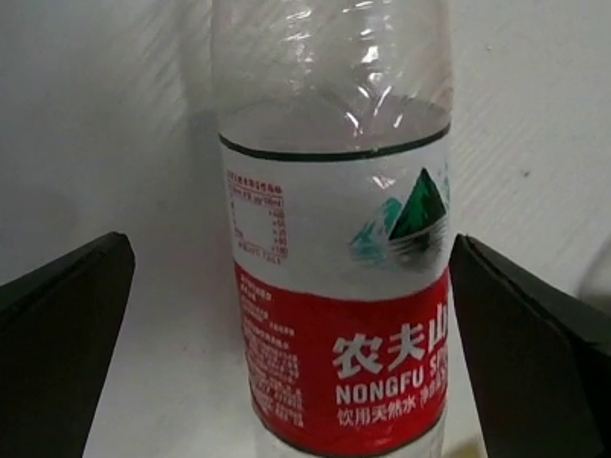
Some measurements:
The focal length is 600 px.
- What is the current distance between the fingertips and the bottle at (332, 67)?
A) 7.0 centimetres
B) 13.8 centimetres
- A
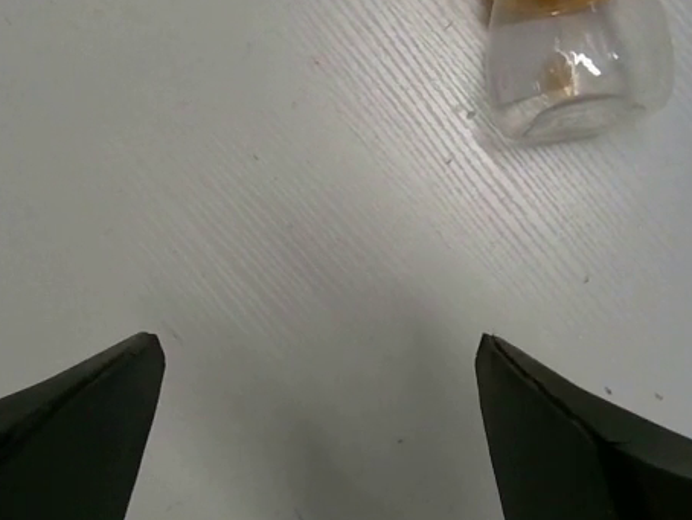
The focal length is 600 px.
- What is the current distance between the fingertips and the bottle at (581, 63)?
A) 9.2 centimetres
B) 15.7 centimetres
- B
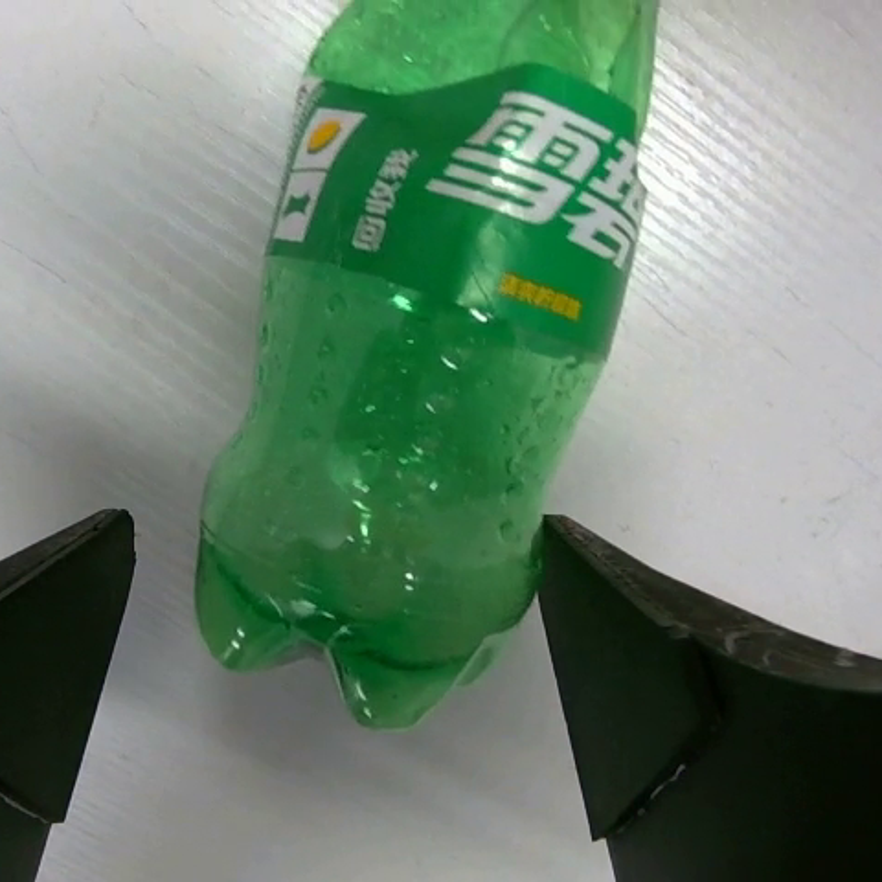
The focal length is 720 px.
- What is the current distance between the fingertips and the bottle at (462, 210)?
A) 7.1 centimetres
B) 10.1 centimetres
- A
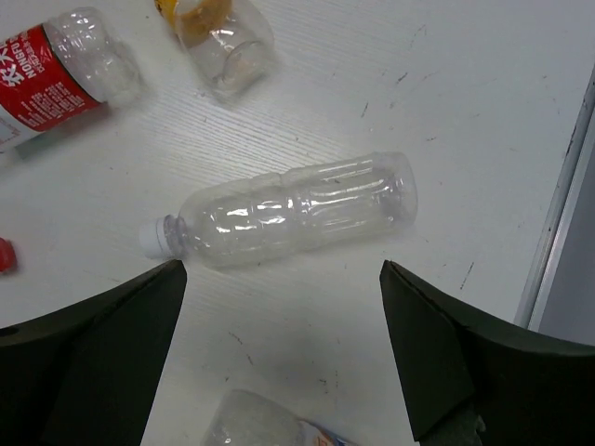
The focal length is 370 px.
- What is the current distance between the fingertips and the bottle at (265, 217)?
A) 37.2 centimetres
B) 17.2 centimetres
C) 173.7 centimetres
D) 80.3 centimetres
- B
